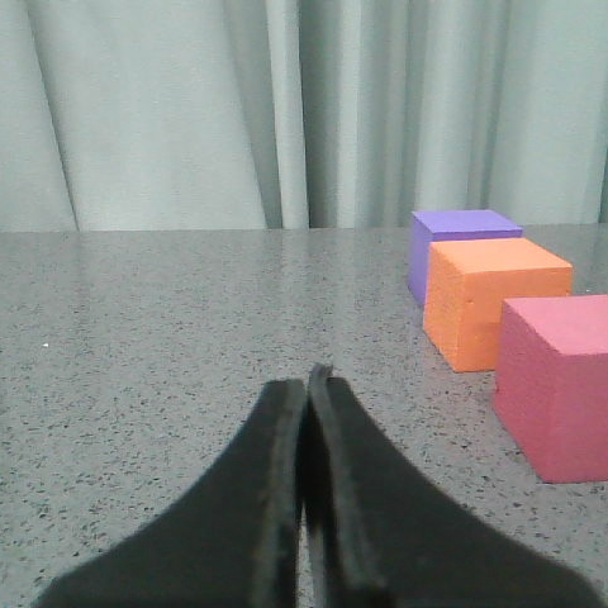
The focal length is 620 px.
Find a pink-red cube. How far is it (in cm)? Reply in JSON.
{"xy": [599, 379], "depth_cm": 24.2}
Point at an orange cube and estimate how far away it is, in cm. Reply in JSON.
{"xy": [473, 275], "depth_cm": 33.2}
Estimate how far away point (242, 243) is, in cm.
60.0
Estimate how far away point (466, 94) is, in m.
0.628
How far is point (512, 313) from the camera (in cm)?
28.4
